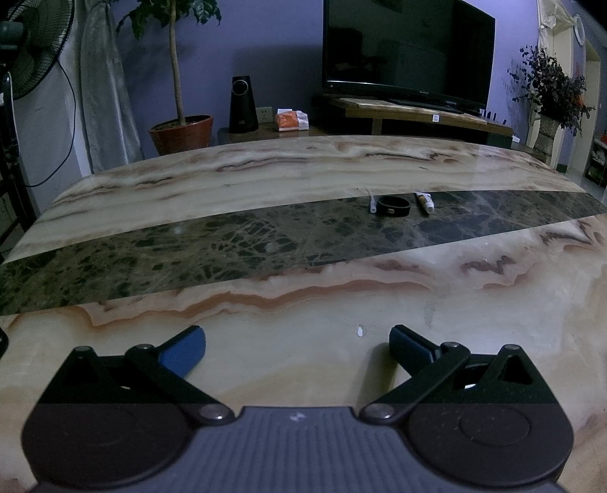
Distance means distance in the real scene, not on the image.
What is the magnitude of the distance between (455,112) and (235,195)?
1429mm

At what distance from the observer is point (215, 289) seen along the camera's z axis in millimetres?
191

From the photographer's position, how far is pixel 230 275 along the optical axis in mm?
203

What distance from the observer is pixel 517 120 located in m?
1.619

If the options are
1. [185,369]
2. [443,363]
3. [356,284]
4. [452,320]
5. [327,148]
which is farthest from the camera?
[327,148]

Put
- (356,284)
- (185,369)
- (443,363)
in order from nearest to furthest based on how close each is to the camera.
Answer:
(443,363), (185,369), (356,284)

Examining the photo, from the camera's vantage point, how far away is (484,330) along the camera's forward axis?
0.156 m

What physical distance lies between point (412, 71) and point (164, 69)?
119.0 centimetres

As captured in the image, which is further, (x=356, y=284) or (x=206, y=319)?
(x=356, y=284)

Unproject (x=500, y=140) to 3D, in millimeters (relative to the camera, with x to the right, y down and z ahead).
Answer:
(1203, -722, 1239)

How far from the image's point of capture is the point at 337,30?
85.9cm

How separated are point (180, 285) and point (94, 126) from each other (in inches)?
41.06

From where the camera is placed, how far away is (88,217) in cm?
28.9

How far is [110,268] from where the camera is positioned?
20.9cm

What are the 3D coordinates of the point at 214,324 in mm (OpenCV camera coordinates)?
(-52, 39, 167)

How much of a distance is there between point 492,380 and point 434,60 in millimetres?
1547

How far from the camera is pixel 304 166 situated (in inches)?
14.99

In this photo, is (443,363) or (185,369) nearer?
(443,363)

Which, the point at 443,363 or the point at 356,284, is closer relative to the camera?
the point at 443,363

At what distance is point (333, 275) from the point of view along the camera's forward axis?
0.202 meters

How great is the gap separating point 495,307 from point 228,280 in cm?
20.0

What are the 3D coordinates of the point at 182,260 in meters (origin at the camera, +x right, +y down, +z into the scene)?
(-0.094, -0.001, 0.217)

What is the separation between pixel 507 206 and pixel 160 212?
1.464ft
